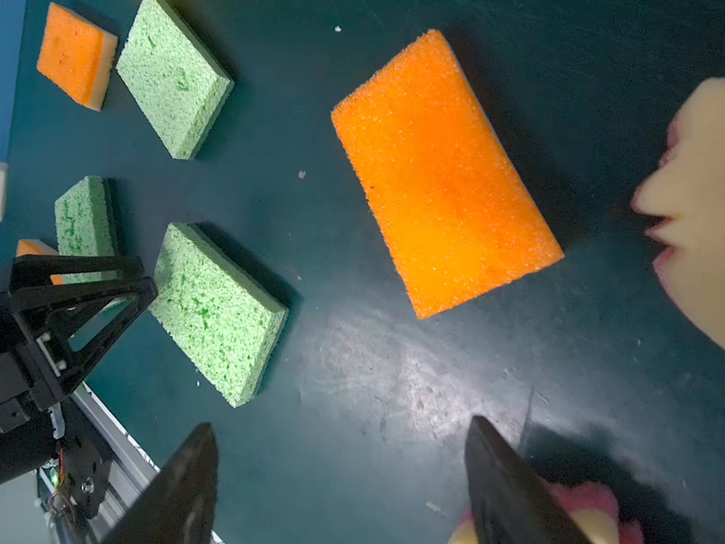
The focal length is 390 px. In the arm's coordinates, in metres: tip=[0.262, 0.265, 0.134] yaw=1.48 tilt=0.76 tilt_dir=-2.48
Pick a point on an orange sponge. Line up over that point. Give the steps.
Orange sponge: pixel (442, 175)
Spot straight below the gripper: (462, 334)
Error right in the image ≈ -0.003 m
Error up in the image ≈ 0.073 m
Image right, in the arm's axes = (cos(yaw), sin(yaw)) = (cos(1.48), sin(1.48)) = (0.091, 0.996)
Image up, in the arm's axes = (-sin(yaw), cos(yaw)) = (-0.996, 0.091)
Move = error right × image right + error up × image up = -0.003 × (0.091, 0.996) + 0.073 × (-0.996, 0.091) = (-0.073, 0.004) m
Target = tip + move = (0.262, 0.265) + (-0.073, 0.004) = (0.189, 0.269) m
Distance to move = √((-0.073)² + 0.004²) = 0.073 m
Already lined up (within 0.02 m)? 0.073 ≥ 0.02, so no
